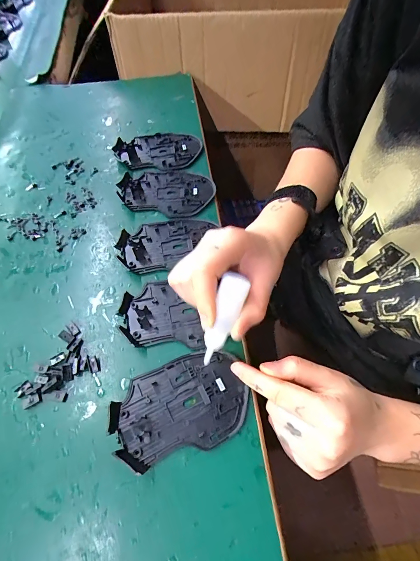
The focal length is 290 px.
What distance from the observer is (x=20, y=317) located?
0.28 meters

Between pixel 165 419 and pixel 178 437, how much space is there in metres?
0.02

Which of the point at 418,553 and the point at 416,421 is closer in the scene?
the point at 416,421

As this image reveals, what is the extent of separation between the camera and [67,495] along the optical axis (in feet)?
0.69

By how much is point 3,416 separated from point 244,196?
701 millimetres

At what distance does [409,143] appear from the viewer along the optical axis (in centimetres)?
21.4

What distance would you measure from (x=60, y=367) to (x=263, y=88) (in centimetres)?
55.1

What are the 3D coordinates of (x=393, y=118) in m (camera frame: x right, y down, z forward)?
(0.141, -0.125, 0.221)

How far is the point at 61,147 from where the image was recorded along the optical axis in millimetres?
405

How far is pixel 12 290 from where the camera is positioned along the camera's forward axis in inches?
11.74

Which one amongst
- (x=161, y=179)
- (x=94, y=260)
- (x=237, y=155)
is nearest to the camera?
(x=94, y=260)

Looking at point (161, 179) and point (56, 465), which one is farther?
point (161, 179)

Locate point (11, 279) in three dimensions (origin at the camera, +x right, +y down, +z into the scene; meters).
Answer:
(-0.209, -0.001, 0.303)

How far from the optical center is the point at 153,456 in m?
0.22

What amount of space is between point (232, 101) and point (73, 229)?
40.0 cm

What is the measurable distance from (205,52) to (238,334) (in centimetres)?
51.1

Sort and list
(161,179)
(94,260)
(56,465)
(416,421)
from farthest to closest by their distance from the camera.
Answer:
(161,179) > (94,260) > (416,421) > (56,465)

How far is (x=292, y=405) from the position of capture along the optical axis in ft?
0.71

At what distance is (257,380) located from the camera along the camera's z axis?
0.763 feet

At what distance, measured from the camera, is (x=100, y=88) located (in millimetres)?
481

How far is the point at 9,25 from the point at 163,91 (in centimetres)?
42.7

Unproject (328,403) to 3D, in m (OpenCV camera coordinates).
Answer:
(0.088, 0.091, 0.213)
